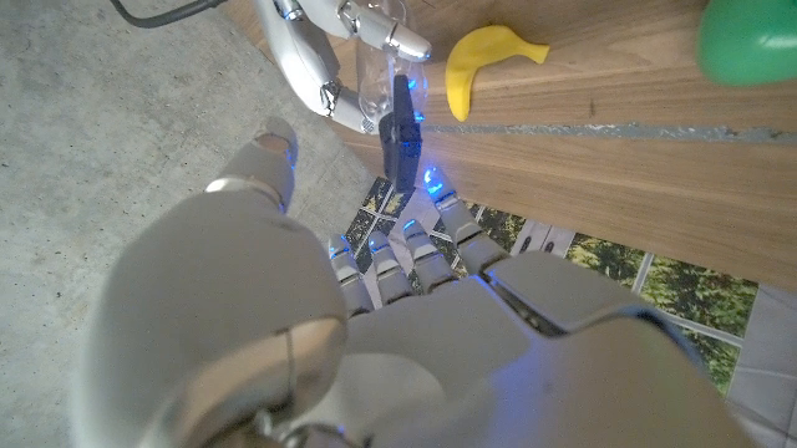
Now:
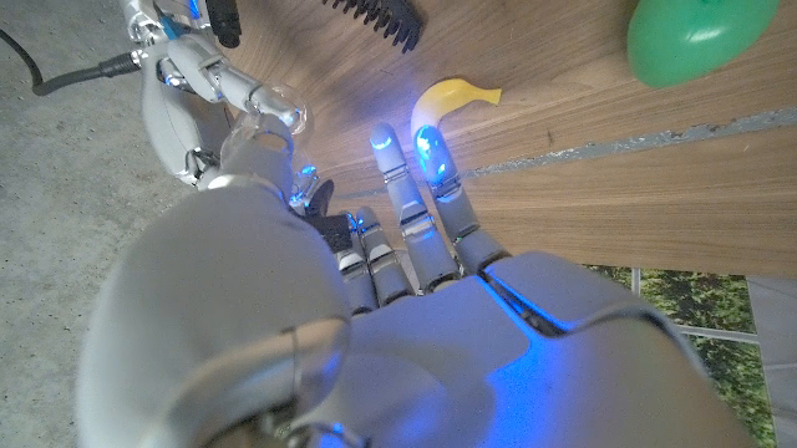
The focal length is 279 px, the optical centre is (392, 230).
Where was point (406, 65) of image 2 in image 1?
[451, 0]
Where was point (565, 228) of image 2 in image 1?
[588, 201]
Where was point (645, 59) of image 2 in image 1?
[708, 54]
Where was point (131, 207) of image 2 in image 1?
[170, 108]
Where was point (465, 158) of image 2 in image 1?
[498, 112]
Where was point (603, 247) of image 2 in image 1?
[622, 227]
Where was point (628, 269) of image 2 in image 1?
[641, 252]
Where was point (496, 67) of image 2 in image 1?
[548, 20]
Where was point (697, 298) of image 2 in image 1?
[700, 294]
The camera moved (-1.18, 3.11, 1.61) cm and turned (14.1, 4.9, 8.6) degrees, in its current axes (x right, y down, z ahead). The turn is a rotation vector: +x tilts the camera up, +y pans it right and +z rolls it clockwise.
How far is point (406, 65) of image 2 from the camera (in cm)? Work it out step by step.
In image 1: (451, 0)
Lens distortion: small, but non-square pixels can throw off triangulation
Depth ≈ 35.2 cm
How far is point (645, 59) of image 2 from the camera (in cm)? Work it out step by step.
In image 1: (708, 54)
Lens distortion: small, but non-square pixels can throw off triangulation
Depth ≈ 20.0 cm
